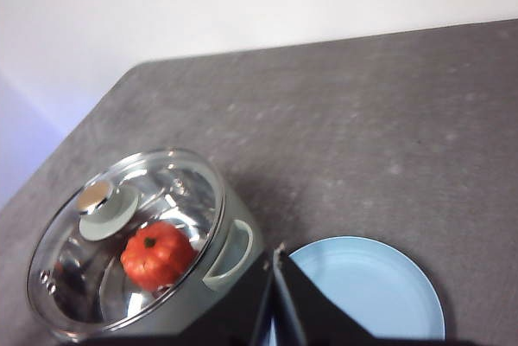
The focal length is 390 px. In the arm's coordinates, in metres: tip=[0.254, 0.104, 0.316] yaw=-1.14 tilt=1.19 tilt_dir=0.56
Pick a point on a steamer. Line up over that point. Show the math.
Steamer: pixel (224, 239)
Where the gripper would land: below the image
Offset right in the image ≈ -0.104 m
Offset up in the image ≈ 0.163 m
Image right, in the arm's axes = (cos(yaw), sin(yaw)) = (cos(-1.14), sin(-1.14)) = (0.418, -0.909)
Image up, in the arm's axes = (-sin(yaw), cos(yaw)) = (0.909, 0.418)
Move = offset right * image right + offset up * image up = -0.104 * (0.418, -0.909) + 0.163 * (0.909, 0.418) = (0.105, 0.163) m
Target = tip + move = (0.254, 0.104) + (0.105, 0.163) = (0.359, 0.267) m
Length of the move = sqrt(0.105^2 + 0.163^2) = 0.194 m
Already lined up (within 0.02 m)? 0.194 >= 0.02, so no
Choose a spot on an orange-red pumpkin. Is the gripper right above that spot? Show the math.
Orange-red pumpkin: pixel (156, 253)
Where the gripper would land: below the image
Offset right in the image ≈ -0.193 m
Offset up in the image ≈ 0.179 m
Image right, in the arm's axes = (cos(yaw), sin(yaw)) = (cos(-1.14), sin(-1.14)) = (0.418, -0.909)
Image up, in the arm's axes = (-sin(yaw), cos(yaw)) = (0.909, 0.418)
Move = offset right * image right + offset up * image up = -0.193 * (0.418, -0.909) + 0.179 * (0.909, 0.418) = (0.082, 0.250) m
Target = tip + move = (0.254, 0.104) + (0.082, 0.250) = (0.336, 0.354) m
Length of the move = sqrt(0.082^2 + 0.250^2) = 0.263 m
Lined up (within 0.02 m)? 0.263 >= 0.02, so no
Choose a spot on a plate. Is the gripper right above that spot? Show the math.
Plate: pixel (371, 285)
Where the gripper would land: below the image
Offset right in the image ≈ 0.028 m
Offset up in the image ≈ 0.156 m
Image right, in the arm's axes = (cos(yaw), sin(yaw)) = (cos(-1.14), sin(-1.14)) = (0.418, -0.909)
Image up, in the arm's axes = (-sin(yaw), cos(yaw)) = (0.909, 0.418)
Move = offset right * image right + offset up * image up = 0.028 * (0.418, -0.909) + 0.156 * (0.909, 0.418) = (0.154, 0.040) m
Target = tip + move = (0.254, 0.104) + (0.154, 0.040) = (0.408, 0.144) m
Length of the move = sqrt(0.154^2 + 0.040^2) = 0.159 m
Lined up (within 0.02 m)? 0.159 >= 0.02, so no
